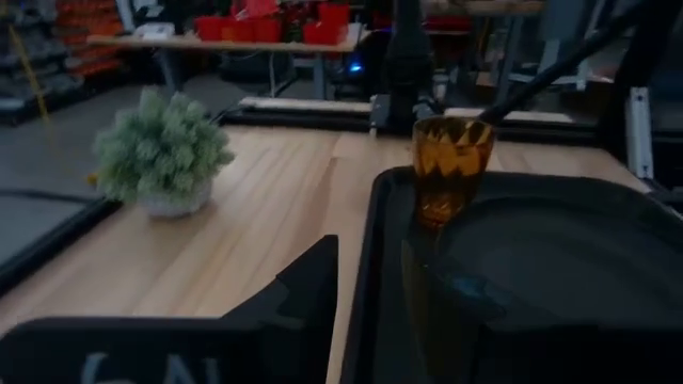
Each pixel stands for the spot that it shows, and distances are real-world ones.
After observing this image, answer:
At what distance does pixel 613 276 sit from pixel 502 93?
1980 mm

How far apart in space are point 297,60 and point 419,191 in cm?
324.1

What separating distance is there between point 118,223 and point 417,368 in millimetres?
388

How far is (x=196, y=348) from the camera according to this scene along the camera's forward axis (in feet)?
0.111

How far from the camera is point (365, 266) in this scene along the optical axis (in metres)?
0.327

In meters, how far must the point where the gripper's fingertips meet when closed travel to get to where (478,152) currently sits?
0.276

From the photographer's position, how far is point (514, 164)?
1.818 feet

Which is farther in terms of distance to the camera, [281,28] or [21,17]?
[21,17]

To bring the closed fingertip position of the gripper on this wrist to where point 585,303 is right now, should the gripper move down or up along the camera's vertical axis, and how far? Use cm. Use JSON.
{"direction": "down", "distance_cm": 7.9}

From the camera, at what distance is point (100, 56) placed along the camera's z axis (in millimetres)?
3887

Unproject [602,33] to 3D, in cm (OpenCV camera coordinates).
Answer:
(39.3, -24.7, 52.0)

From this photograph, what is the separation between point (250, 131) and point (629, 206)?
0.617m

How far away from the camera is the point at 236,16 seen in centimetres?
212.7

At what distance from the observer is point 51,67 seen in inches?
138.40

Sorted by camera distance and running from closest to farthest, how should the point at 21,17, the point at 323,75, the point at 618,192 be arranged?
the point at 618,192 → the point at 323,75 → the point at 21,17

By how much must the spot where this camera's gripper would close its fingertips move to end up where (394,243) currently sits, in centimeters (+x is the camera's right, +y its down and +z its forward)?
(4.6, 3.5, 27.8)

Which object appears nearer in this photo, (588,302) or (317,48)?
(588,302)

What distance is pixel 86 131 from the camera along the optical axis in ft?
10.041

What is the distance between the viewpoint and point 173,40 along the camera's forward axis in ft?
7.545

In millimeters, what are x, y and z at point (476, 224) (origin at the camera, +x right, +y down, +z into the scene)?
(158, 34, 411)

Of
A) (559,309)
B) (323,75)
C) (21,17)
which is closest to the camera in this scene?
(559,309)

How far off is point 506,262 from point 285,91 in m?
3.118

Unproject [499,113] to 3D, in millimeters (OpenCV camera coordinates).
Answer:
(278, -146, 612)

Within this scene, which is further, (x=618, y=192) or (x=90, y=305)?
(x=618, y=192)

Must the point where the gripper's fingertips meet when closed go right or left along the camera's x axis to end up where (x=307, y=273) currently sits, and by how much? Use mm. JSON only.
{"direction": "left", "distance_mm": 18}

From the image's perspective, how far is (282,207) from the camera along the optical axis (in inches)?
17.92
